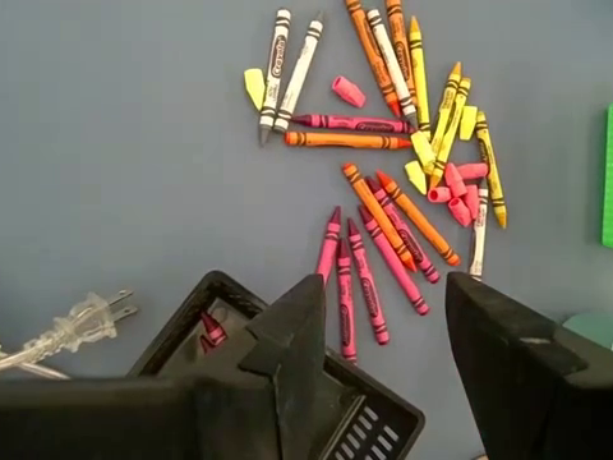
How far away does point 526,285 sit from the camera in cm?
32.2

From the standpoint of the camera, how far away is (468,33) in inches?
12.30

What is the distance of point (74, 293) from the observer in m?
0.249

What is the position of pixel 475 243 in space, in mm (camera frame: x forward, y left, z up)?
(306, -129, -10)

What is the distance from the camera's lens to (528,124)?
1.066ft

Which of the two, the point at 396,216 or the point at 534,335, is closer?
the point at 534,335

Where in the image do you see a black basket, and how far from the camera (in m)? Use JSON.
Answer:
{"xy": [374, 427], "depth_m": 0.260}

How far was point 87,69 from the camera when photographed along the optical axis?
25.2 cm

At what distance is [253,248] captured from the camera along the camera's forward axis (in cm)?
27.2

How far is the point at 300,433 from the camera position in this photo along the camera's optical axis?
7.8 cm

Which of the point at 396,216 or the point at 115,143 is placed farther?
the point at 396,216

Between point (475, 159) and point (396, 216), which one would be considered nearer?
point (396, 216)

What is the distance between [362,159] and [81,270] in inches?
7.40

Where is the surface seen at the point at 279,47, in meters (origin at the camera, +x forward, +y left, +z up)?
(0.268, 0.017, 0.117)

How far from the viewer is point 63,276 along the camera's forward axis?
0.812 ft

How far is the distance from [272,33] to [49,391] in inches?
10.98

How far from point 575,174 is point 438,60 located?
15.6cm

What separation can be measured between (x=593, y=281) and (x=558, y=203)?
0.253 feet
